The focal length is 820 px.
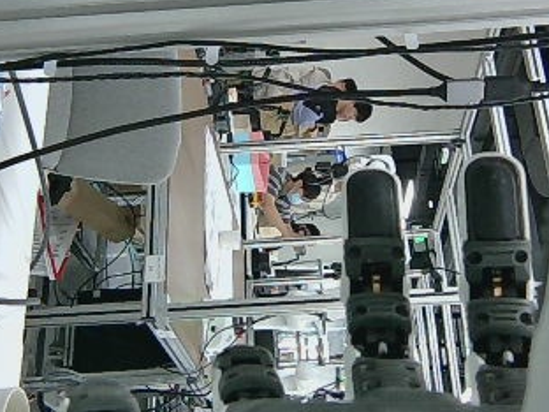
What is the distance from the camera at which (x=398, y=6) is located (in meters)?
0.508

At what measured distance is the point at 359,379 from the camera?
8.71 inches

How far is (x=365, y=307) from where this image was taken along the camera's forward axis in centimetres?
22.6

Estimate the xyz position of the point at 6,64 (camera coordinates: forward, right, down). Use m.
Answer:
(0.554, -0.181, -0.096)

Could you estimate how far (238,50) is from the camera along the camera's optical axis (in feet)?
1.768

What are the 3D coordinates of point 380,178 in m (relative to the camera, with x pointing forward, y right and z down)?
(0.241, 0.032, -0.008)

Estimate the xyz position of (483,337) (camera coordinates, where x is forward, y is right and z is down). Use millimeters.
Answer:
(217, 56, 35)

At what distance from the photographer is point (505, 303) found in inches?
8.57

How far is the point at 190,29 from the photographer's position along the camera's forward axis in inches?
20.28

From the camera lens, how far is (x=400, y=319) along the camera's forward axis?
0.735 ft

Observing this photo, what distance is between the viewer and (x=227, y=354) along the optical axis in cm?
21.0

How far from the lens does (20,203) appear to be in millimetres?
1221
